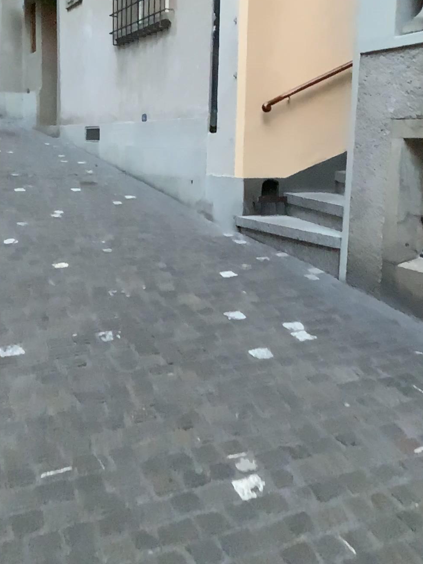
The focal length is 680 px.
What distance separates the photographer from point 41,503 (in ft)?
6.81

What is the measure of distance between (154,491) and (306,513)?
1.52ft

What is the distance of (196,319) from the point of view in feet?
11.5

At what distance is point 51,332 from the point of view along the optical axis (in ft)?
10.7

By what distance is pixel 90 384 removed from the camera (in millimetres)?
2802

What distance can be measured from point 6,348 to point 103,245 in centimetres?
164

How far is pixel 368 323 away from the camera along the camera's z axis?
3.58 m

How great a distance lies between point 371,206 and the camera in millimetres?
3879

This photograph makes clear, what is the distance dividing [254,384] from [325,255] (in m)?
1.93

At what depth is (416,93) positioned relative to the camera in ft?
11.6

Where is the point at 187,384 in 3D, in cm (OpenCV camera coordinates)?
(-10, 42, 285)

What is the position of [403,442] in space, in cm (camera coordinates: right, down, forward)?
(69, 58, 249)

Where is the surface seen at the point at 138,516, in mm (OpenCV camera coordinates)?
(-209, 675, 2036)

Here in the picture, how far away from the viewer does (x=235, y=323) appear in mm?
3499

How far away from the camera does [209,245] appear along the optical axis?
475 cm

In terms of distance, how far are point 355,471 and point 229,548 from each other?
583mm
